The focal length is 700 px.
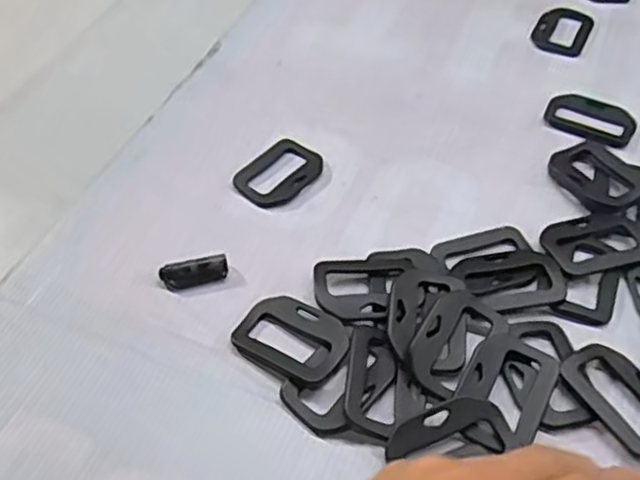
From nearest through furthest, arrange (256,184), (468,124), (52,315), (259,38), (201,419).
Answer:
1. (201,419)
2. (52,315)
3. (256,184)
4. (468,124)
5. (259,38)

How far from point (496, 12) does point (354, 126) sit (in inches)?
7.76

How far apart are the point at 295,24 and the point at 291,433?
37.5cm

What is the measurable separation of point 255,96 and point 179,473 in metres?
0.293

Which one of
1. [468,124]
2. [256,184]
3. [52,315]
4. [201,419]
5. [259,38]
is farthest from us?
[259,38]

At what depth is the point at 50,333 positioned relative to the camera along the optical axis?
0.385 m

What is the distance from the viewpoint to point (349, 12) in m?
0.607

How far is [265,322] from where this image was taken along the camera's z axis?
0.386m

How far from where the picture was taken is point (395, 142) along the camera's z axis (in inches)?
19.26

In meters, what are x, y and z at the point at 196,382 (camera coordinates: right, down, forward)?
(-0.065, 0.074, 0.362)

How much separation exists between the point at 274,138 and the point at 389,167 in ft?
0.271

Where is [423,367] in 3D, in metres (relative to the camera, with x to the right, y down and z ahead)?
(0.053, 0.065, 0.358)

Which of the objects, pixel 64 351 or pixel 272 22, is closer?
pixel 64 351

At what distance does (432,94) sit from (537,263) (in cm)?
17.3

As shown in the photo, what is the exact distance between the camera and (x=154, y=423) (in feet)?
1.137

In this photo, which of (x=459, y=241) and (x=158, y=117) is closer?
(x=459, y=241)

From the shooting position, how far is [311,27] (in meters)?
0.589

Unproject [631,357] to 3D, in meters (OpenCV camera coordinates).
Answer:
(0.166, 0.063, 0.380)

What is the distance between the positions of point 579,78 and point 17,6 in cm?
46.2

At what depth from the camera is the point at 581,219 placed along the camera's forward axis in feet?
1.423

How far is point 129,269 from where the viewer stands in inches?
16.21

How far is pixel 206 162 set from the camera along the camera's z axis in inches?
18.43

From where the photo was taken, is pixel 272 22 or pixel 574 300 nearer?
pixel 574 300
